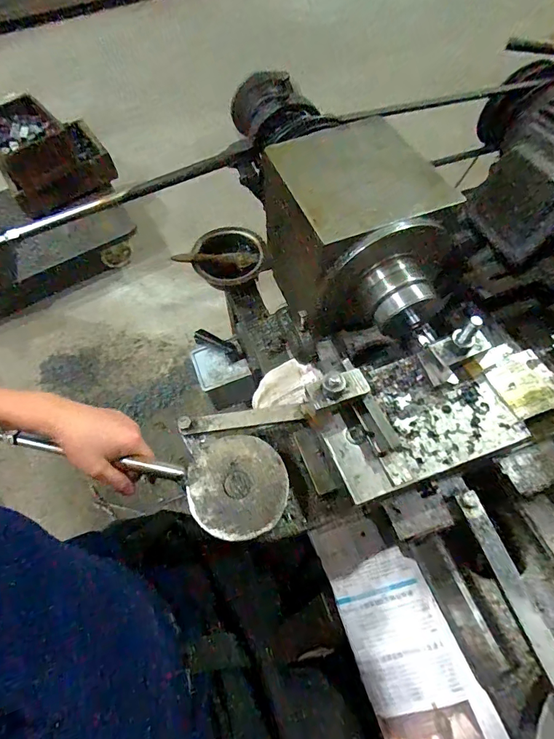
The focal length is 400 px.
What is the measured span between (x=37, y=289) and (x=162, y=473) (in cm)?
149.2

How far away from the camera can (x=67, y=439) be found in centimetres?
39.8

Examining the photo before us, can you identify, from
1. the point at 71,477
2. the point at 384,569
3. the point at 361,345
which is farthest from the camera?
the point at 71,477

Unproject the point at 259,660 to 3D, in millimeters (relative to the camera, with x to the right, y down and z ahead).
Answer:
(-24, 331, 491)

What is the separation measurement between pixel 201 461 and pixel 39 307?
1538mm

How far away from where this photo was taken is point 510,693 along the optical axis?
385 millimetres

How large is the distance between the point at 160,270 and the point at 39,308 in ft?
1.745

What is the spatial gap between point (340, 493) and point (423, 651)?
0.203 m

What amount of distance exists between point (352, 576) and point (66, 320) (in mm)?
1535

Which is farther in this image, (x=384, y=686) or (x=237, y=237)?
(x=237, y=237)

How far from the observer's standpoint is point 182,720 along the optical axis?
43.4cm

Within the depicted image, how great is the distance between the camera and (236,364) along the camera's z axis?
0.719m

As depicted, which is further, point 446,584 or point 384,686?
point 384,686

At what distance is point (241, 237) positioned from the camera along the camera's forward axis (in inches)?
28.74

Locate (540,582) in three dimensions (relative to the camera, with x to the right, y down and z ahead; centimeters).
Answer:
(24.9, 20.2, 43.4)

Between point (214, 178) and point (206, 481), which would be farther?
point (214, 178)

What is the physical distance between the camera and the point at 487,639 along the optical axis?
388 millimetres

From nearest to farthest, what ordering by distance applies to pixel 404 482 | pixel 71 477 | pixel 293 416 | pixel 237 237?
pixel 404 482 → pixel 293 416 → pixel 237 237 → pixel 71 477

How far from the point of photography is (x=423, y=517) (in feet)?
1.382

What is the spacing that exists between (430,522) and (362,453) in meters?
0.100

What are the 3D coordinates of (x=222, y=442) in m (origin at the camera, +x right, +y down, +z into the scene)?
(-0.061, 0.076, 0.429)

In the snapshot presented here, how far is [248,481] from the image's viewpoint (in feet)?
1.337

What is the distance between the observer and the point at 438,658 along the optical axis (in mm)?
462
